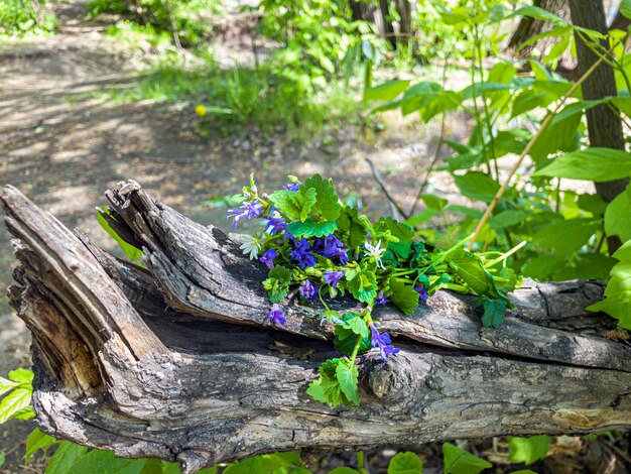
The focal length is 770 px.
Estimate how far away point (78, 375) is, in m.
0.53
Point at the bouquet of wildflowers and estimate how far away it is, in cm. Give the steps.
Pixel: (354, 269)
Edge pixels: (229, 215), (497, 324)
Span in pixels = sqrt((497 - 229)**2 + (324 - 215)**2) = 289 px
Real span ~ 21.0 cm
Depth = focal length * real span / span in pixels = 770 * 21.0 / 289 = 56.0 cm
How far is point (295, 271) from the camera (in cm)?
55.7
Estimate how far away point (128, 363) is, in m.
0.52
